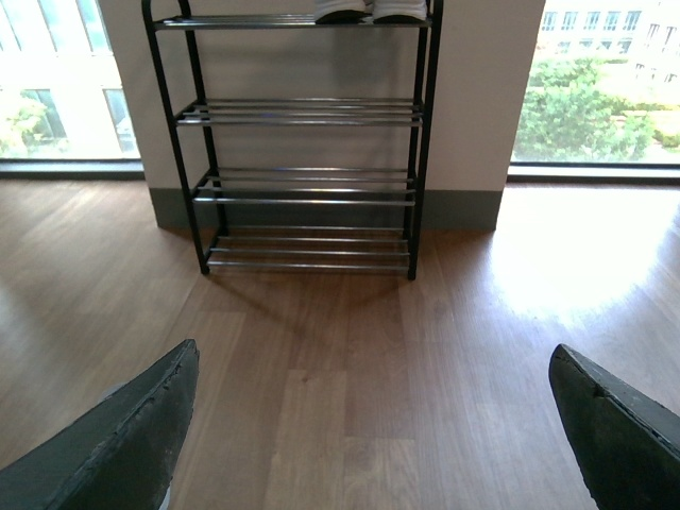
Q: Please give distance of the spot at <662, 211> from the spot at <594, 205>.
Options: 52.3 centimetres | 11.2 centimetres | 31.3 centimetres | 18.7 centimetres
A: 18.7 centimetres
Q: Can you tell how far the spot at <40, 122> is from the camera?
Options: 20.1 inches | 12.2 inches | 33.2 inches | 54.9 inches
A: 54.9 inches
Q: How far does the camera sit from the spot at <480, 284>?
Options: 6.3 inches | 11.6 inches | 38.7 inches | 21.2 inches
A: 38.7 inches
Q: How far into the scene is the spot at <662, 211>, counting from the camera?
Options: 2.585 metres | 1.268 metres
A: 1.268 metres
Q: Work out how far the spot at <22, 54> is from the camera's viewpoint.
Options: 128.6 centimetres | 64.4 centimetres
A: 128.6 centimetres
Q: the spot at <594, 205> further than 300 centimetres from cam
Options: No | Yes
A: No
